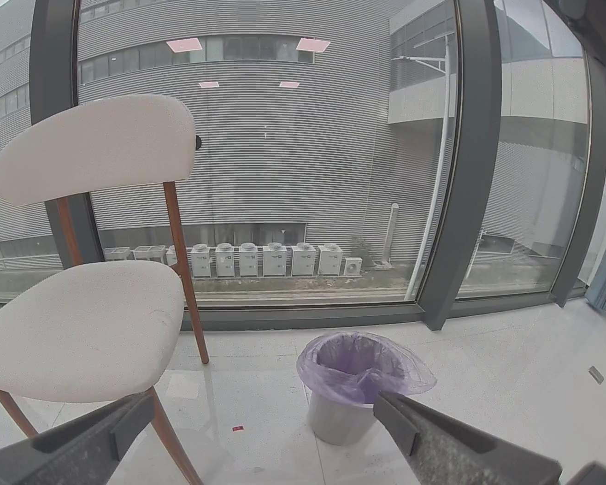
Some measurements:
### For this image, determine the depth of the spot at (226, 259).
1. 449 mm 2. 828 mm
2

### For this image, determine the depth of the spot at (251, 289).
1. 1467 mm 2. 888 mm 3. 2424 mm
2

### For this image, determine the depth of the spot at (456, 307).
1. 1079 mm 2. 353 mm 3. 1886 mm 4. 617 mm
1

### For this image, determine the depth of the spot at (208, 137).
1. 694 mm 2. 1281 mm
1

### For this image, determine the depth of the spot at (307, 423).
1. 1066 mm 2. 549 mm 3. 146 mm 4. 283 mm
2

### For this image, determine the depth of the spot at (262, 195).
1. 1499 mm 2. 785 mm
2

